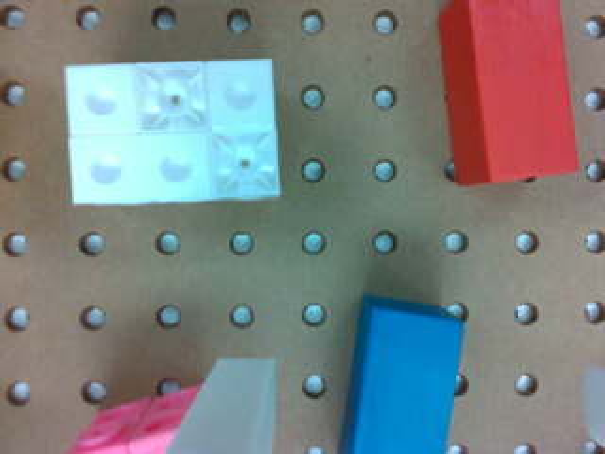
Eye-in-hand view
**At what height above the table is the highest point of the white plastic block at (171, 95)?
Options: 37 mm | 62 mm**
37 mm

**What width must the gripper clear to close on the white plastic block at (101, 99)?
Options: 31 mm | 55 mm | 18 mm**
18 mm

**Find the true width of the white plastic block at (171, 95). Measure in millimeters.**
18 mm

